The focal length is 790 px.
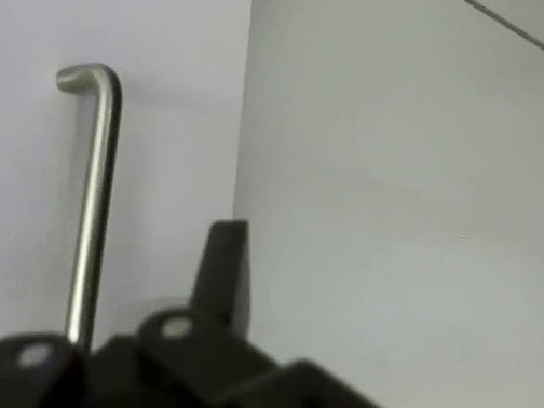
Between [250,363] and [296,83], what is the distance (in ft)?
1.070

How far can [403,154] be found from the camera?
49.1 cm

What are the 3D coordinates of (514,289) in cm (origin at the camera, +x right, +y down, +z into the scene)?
(18.1, 6.4, 58.8)

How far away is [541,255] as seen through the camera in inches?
24.72

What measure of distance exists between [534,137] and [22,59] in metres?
0.488

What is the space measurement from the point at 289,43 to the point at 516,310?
29.2 centimetres

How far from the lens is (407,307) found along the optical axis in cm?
48.3

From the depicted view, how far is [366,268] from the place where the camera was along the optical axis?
45.8 centimetres

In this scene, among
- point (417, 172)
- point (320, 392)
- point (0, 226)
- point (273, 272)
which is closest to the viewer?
point (320, 392)

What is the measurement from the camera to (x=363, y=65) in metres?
0.466

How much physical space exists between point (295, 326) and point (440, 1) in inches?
10.21

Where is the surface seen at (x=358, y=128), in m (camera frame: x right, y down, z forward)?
(0.051, -0.044, 0.460)

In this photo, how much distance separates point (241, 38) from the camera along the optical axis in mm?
309

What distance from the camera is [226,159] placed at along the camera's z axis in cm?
29.6

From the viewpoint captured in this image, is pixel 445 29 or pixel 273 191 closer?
pixel 273 191

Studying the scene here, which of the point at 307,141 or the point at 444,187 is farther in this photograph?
the point at 444,187

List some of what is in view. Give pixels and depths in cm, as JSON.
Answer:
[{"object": "handle", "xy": [96, 191], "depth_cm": 22.7}]

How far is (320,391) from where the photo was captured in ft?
0.311
